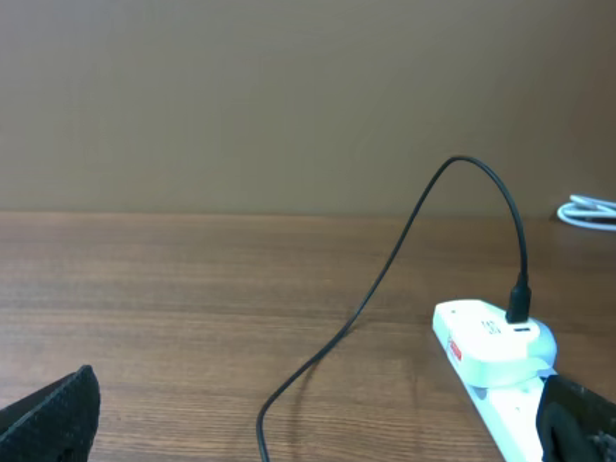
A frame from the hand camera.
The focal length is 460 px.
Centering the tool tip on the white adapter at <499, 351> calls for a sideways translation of 4.6 in right.
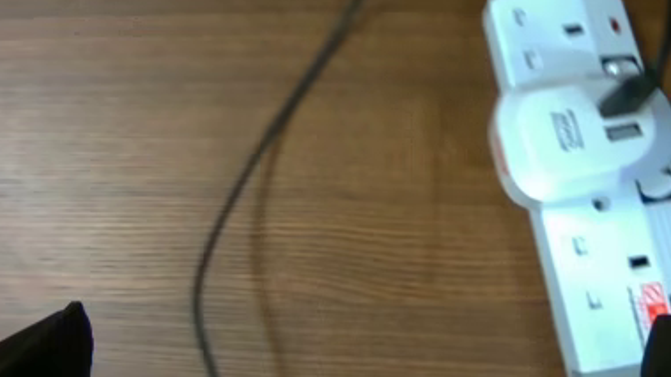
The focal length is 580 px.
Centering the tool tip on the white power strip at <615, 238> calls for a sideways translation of 4.1 in right.
